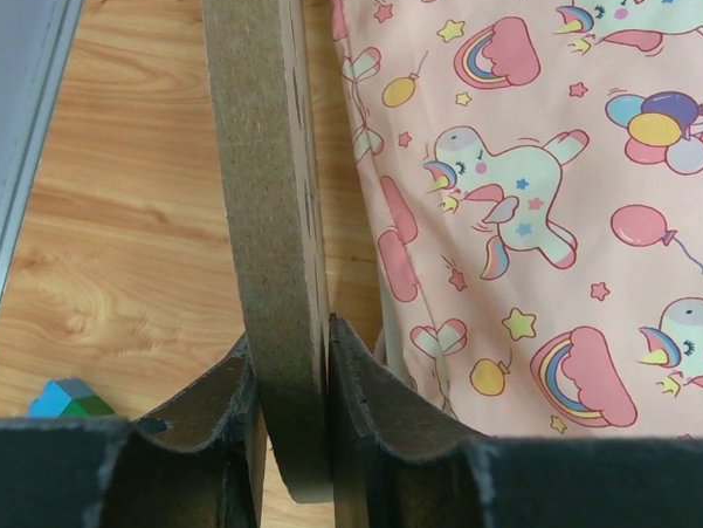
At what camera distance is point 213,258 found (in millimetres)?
364

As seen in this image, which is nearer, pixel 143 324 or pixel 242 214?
pixel 242 214

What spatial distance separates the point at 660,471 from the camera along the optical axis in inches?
1.36

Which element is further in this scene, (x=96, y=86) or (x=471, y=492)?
(x=96, y=86)

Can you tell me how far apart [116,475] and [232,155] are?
0.191 feet

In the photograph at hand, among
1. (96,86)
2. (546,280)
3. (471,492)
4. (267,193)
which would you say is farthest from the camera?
(96,86)

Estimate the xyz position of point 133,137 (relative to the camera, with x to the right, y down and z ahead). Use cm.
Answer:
(-17.1, -10.0, 38.3)

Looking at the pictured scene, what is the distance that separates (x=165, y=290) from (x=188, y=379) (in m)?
0.07

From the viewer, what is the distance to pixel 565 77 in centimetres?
20.0

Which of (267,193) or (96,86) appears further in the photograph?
(96,86)

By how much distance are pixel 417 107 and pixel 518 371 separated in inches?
4.57

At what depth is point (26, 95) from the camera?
1.421ft

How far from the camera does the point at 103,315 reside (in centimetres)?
35.9

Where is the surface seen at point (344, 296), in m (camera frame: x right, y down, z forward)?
(-0.006, 0.023, 0.354)

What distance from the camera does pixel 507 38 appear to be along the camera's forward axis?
21.2 cm

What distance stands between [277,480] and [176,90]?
301 mm

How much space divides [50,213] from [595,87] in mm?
373

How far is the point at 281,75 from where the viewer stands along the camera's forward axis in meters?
0.08

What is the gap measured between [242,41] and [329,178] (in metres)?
0.30

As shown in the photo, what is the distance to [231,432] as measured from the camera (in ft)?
0.22

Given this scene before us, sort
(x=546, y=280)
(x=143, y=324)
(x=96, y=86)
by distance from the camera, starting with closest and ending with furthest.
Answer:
(x=546, y=280) < (x=143, y=324) < (x=96, y=86)

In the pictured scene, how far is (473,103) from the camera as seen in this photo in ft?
0.69

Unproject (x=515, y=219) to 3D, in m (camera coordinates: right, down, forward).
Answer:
(0.061, -0.017, 0.196)
